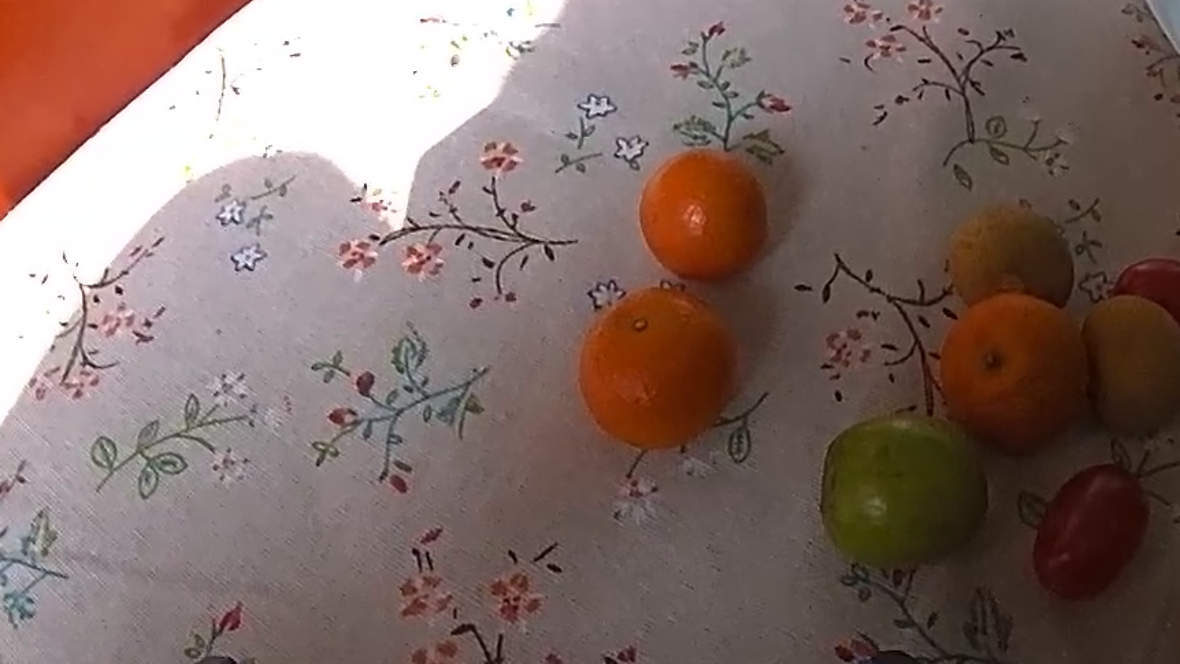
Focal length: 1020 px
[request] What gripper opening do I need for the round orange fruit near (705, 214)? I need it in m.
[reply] 0.028 meters
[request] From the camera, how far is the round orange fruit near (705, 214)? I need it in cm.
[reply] Somewhere near 21.9 centimeters.
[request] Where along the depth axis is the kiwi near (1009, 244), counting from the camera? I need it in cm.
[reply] The camera is 20.3 centimeters from the kiwi near (1009, 244).
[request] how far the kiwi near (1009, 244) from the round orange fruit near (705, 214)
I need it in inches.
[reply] 2.7 inches or so.
